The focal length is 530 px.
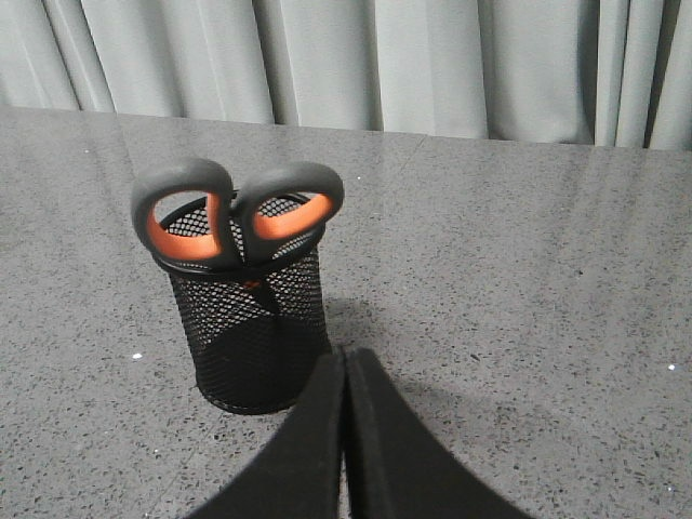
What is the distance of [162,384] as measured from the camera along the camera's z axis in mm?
316

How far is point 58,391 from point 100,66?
1.998ft

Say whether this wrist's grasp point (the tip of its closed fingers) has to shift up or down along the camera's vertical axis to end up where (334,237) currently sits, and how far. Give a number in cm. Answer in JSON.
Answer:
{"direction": "up", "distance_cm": 4.1}

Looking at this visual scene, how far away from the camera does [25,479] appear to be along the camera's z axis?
0.268 meters

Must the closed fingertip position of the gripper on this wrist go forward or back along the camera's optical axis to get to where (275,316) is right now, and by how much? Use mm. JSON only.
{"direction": "forward", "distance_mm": 146}

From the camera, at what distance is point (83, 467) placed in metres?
0.271

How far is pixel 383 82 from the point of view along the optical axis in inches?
24.81

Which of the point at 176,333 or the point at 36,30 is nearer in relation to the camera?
the point at 176,333

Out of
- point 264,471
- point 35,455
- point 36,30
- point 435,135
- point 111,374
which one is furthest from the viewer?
point 36,30

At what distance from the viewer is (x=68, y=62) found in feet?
2.605

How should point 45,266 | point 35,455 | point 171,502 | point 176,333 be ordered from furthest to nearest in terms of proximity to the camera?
point 45,266, point 176,333, point 35,455, point 171,502

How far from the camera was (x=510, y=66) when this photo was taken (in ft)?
1.957

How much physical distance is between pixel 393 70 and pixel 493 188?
20.6 cm

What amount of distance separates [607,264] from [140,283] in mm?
348

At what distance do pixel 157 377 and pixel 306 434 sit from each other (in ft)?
0.884

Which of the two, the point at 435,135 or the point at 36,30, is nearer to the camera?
the point at 435,135

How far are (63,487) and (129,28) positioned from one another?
2.054ft

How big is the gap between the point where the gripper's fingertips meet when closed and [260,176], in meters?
0.100

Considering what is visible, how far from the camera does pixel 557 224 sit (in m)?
0.438

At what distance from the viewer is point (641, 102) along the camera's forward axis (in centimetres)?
54.8

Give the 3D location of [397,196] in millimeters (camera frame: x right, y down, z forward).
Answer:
(45, -50, 504)

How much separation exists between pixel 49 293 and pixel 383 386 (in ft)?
1.281

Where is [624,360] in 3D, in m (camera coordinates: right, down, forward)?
(0.157, 0.064, 0.305)

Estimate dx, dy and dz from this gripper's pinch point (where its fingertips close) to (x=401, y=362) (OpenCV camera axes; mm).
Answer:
(30, 37, 199)

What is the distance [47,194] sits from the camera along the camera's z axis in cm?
56.6

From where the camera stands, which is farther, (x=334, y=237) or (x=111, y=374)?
(x=334, y=237)

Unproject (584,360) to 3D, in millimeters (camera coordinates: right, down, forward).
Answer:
(135, 65, 307)
